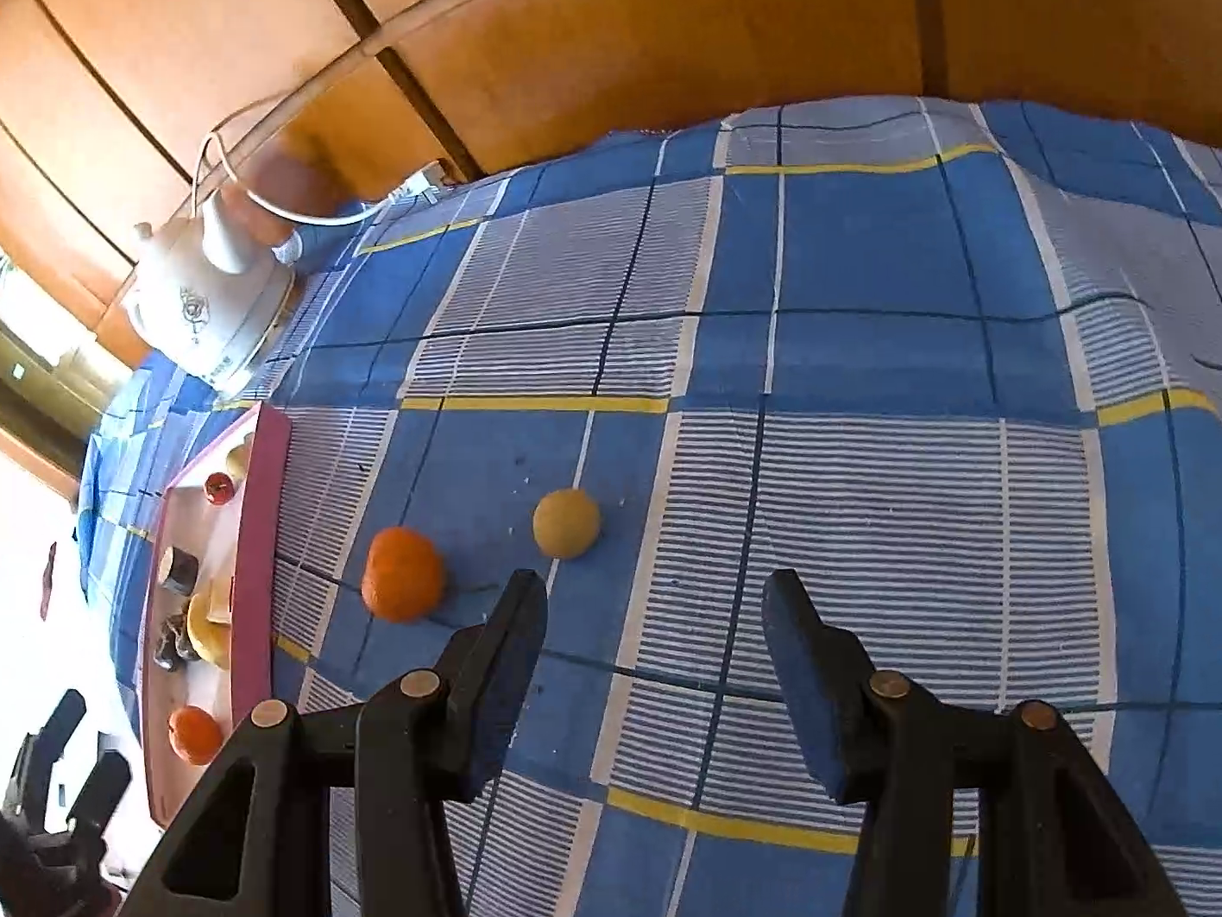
Prompt: After trading the spots of the white kettle and the small yellow fruit at 566,523, which way would the small yellow fruit at 566,523 have moved in the picture, left or right?
A) right B) left
Response: B

Prompt: If I nudge the white kettle away from the small yellow fruit at 566,523, which way does it travel in the photo, right or left?
A) left B) right
Response: A

Prompt: If paint floods the photo upward from the bottom, does the orange at 403,578 stay clear of it longer than the white kettle?
A) yes B) no
Response: B

Prompt: Would the orange at 403,578 survive a crop that discards the right half of the image?
A) yes B) no
Response: A

Prompt: To slide the orange at 403,578 toward the centre of the photo, which side of it should you push on, right or left?
A) right B) left
Response: B

